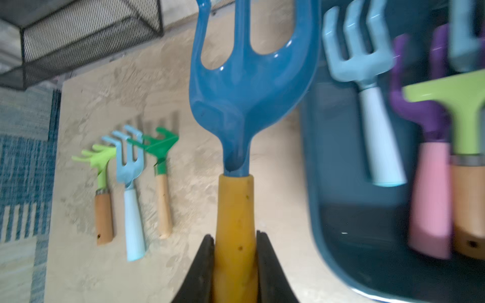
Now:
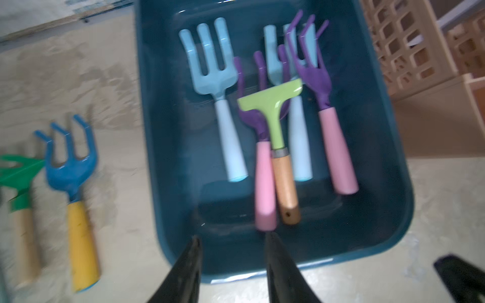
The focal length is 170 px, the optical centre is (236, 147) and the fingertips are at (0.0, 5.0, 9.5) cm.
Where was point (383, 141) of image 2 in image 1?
out of view
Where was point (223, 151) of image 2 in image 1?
[369, 148]
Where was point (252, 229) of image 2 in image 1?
[401, 248]
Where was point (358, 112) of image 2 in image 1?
out of view
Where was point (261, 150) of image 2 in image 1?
[431, 153]
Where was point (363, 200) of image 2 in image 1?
out of view
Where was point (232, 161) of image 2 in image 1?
[384, 161]
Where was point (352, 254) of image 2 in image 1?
out of view
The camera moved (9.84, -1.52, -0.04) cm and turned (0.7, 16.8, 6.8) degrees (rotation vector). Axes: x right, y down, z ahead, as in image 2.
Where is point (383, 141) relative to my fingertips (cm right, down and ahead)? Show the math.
In image 1: out of view, so can't triangulate
Estimated depth ≈ 17.5 cm
Right of the camera ≈ 15.3 cm
Down from the camera ≈ -0.6 cm
From the fingertips = (right, down, depth) - fingertips = (15.3, -0.6, 17.5) - (0.0, 5.0, 9.5) = (15.3, -5.6, 8.0) cm
Is that point where the fingertips would close? no
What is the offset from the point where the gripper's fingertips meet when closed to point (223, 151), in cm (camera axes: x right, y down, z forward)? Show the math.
In image 1: (369, 148)
Lens distortion: small
Without the rotation = (369, 148) rotated by (-0.7, -16.8, -6.8) degrees = (302, 139)
Shift in x = 302 - 223 = 79 px
Pixels from centre = 302 - 236 = 66 px
Depth = (focal length × move right - pixels from centre × move ahead) / shift = (170 × 9.84 - 66 × (-0.04)) / 79 = (1672.8 - (-2.64)) / 79 = 1675.44 / 79 = 21.2 cm
Right of the camera = (x - centre x) × depth / focal length = (223 - 236) × 21.2 / 170 = -1.6 cm
Down from the camera = (y - centre y) × depth / focal length = (151 - 147) × 21.2 / 170 = 0.5 cm
From the fingertips = (right, down, depth) - fingertips = (-1.6, 0.5, 21.2) - (0.0, 5.0, 9.5) = (-1.6, -4.5, 11.7) cm
Is that point where the fingertips would close? no
